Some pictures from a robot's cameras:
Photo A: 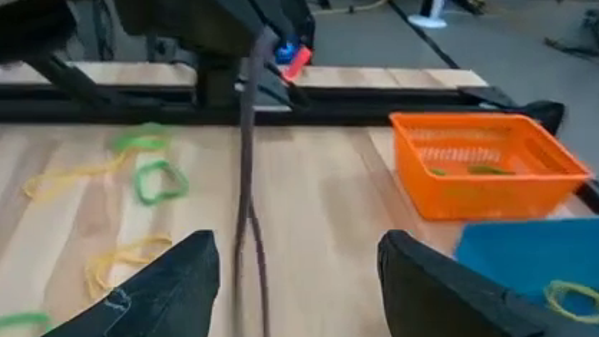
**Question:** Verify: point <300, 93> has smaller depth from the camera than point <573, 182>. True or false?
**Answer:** false

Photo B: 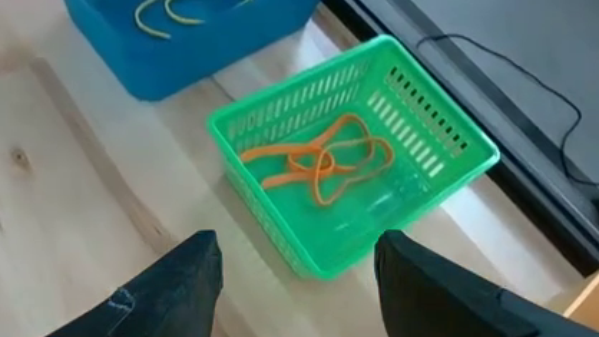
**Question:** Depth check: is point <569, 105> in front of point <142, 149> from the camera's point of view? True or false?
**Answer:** false

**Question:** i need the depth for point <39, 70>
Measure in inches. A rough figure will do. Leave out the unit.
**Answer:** 12

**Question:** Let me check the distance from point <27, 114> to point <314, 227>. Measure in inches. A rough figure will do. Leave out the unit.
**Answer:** 8

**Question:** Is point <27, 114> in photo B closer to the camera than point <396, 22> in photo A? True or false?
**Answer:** true

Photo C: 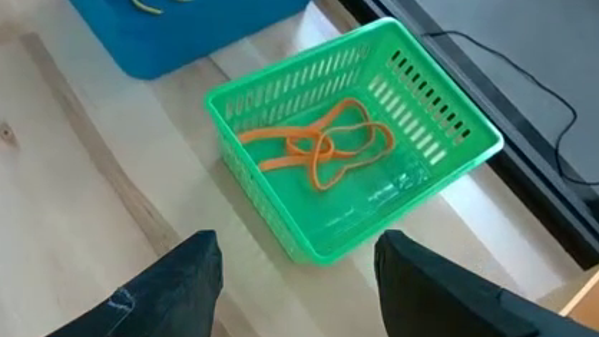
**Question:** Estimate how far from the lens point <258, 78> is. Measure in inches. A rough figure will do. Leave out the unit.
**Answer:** 10

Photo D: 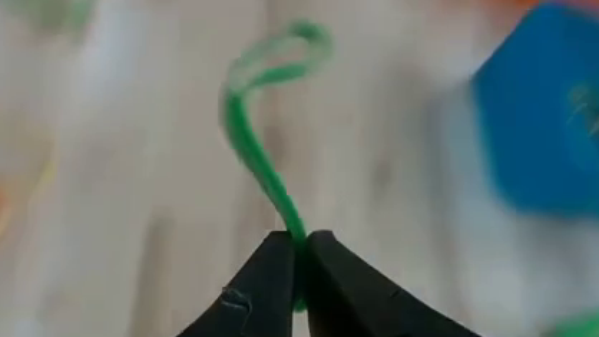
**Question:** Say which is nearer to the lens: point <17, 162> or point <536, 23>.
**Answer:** point <17, 162>

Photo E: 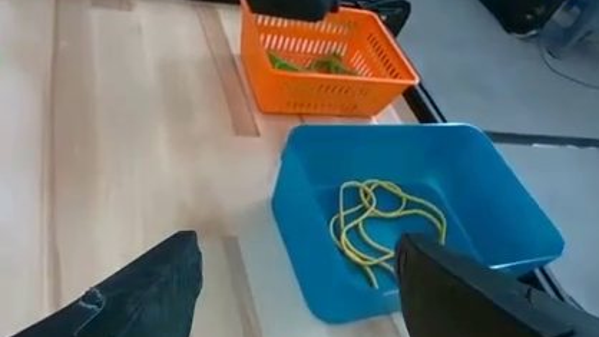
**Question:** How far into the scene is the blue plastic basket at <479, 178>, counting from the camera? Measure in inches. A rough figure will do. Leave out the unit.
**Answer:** 16

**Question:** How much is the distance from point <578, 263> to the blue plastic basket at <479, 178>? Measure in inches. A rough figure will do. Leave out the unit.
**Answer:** 67

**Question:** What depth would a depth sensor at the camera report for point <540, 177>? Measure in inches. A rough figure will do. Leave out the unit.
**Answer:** 83

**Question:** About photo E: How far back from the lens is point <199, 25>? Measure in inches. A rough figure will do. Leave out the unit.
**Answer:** 19

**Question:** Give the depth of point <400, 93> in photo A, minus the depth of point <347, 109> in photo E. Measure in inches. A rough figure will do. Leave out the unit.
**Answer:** 7

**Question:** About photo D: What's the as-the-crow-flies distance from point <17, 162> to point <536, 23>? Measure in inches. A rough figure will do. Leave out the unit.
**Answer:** 11

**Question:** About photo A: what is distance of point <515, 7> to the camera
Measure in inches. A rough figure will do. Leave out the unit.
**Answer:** 177

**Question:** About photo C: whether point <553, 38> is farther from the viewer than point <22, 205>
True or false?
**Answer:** true

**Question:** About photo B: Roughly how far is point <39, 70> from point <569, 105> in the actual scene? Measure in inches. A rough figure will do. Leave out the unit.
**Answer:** 71

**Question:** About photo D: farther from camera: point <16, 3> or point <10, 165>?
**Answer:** point <16, 3>

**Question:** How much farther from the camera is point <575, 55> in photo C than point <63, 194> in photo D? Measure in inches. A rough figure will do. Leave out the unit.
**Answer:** 66

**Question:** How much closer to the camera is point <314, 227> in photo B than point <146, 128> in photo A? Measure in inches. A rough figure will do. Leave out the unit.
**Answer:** 9

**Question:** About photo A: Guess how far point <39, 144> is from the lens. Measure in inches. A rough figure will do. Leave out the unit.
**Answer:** 19

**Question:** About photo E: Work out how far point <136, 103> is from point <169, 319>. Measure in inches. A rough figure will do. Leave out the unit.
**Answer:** 13

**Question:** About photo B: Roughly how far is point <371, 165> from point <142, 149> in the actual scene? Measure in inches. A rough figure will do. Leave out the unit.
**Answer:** 6

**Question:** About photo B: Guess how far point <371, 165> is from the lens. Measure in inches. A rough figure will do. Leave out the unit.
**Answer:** 13

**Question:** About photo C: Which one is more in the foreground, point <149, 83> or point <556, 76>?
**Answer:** point <149, 83>

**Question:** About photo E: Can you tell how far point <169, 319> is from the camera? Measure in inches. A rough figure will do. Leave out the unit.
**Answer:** 3

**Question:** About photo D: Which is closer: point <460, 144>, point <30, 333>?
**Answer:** point <30, 333>

